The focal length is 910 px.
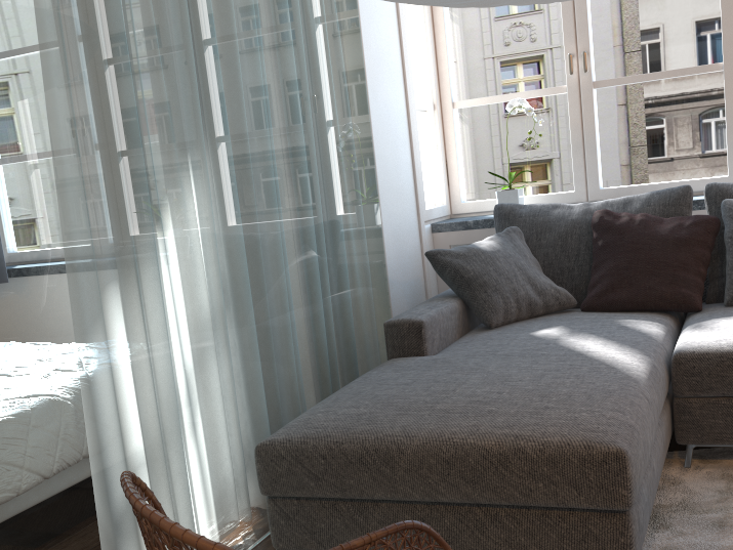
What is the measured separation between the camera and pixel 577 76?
436cm

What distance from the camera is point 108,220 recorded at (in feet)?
7.19

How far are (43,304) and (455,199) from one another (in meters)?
2.97

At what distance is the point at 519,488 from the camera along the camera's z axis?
2094 mm

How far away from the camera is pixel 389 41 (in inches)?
158

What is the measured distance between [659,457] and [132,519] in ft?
4.78

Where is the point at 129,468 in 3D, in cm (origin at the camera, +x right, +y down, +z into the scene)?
(-58, 48, 219)

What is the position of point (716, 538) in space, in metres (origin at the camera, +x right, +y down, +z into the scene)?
(0.93, 0.70, 2.39)

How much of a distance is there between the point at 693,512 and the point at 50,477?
5.77 feet

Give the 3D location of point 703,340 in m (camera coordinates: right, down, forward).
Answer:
(1.09, 0.21, 2.94)

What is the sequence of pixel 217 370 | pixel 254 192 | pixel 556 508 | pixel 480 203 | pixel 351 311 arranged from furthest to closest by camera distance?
pixel 480 203 > pixel 351 311 > pixel 254 192 > pixel 217 370 > pixel 556 508

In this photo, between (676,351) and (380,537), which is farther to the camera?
(676,351)

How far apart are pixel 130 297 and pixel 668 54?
59.8 m

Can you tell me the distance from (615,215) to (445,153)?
3.96 feet

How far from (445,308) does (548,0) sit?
1.33 meters

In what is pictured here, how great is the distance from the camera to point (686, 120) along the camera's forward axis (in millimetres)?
57021

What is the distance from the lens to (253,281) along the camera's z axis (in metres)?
2.81

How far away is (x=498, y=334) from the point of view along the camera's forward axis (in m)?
3.34

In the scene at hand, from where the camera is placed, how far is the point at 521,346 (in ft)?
10.0

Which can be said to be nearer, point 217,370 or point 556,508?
point 556,508

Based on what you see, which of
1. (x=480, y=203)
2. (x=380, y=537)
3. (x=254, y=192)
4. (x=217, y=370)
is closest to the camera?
(x=380, y=537)

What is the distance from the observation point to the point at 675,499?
106 inches

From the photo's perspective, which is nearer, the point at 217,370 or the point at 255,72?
the point at 217,370
